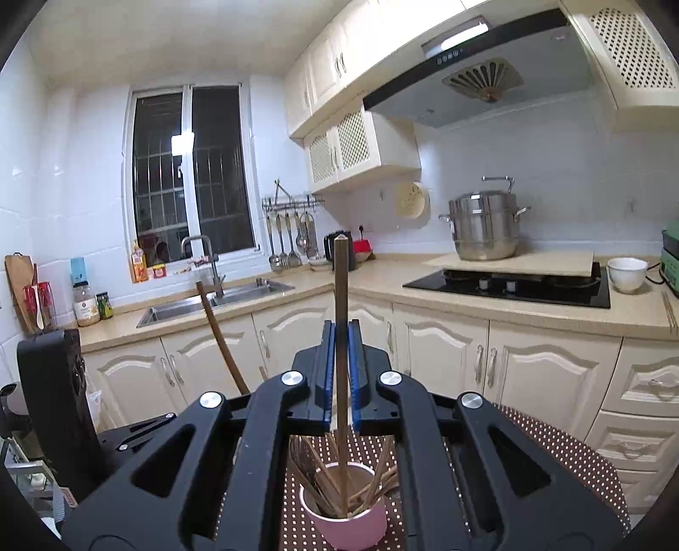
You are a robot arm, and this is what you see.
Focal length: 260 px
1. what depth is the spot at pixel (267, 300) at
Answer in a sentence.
The z-distance from the camera to the spot at pixel (267, 300) is 1.12 m.
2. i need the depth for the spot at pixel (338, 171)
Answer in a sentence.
In camera coordinates, the spot at pixel (338, 171) has a depth of 1.51 m.
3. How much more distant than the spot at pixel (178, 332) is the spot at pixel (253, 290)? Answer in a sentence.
In this image, the spot at pixel (253, 290) is behind the spot at pixel (178, 332) by roughly 0.48 m.
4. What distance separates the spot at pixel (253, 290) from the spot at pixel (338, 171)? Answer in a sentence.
distance from the spot at pixel (253, 290) to the spot at pixel (338, 171) is roughly 0.85 m
